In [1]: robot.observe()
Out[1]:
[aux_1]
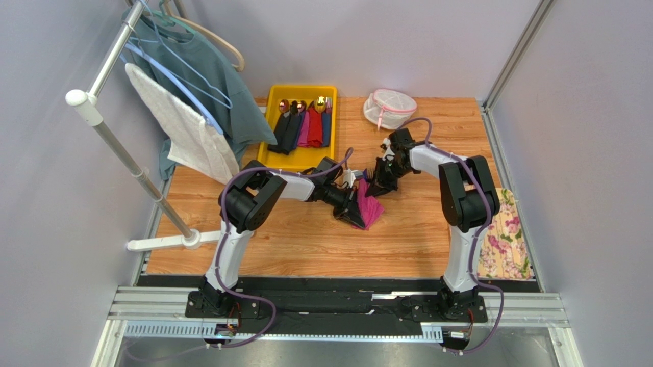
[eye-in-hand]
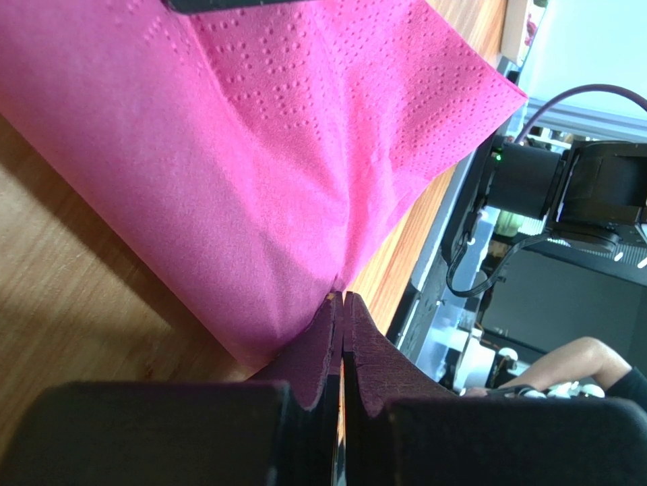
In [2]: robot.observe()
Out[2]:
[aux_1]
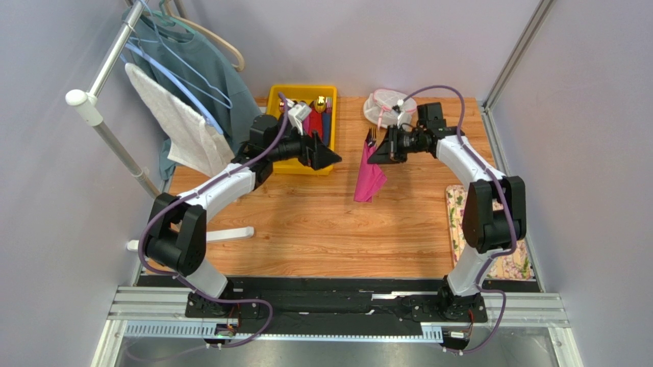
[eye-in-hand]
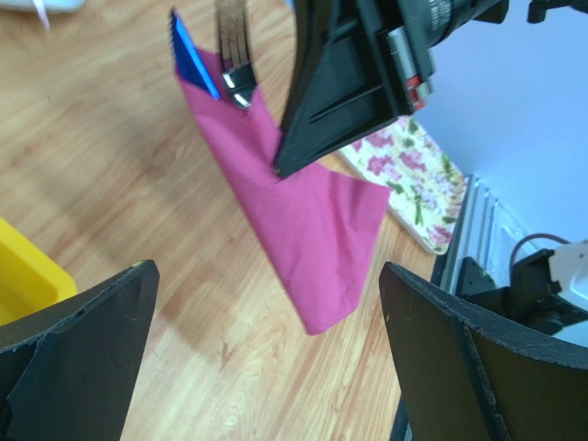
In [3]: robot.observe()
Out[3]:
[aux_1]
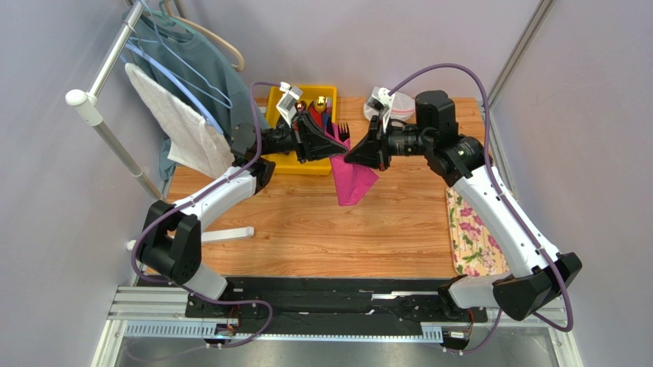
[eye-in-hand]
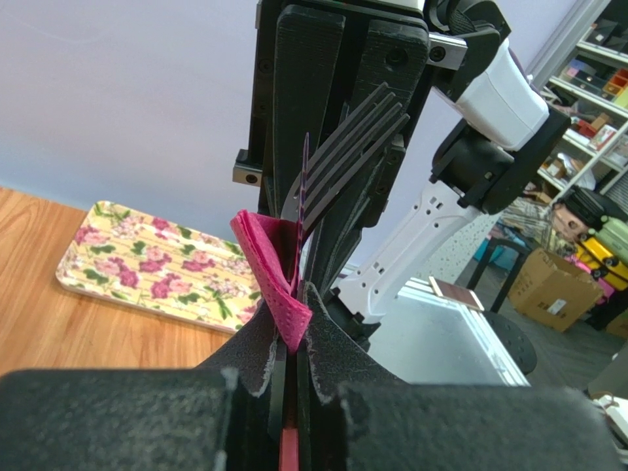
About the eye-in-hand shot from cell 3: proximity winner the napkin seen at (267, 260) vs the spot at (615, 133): napkin seen at (267, 260)
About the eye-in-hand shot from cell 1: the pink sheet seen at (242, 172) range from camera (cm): 9
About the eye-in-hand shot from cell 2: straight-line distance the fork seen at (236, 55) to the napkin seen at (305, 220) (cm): 11
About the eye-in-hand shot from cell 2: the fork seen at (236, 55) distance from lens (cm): 23
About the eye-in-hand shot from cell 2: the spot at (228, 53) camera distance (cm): 23
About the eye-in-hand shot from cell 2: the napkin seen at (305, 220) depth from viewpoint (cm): 26
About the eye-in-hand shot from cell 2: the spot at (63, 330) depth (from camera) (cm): 8
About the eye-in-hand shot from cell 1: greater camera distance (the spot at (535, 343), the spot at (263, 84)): spot at (535, 343)
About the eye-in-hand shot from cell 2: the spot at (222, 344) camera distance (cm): 35
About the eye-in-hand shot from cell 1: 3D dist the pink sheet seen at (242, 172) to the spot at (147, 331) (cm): 4
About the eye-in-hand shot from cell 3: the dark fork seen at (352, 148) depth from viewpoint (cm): 16
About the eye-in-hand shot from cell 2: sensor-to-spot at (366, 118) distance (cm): 25
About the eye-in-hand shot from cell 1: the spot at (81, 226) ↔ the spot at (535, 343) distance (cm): 453
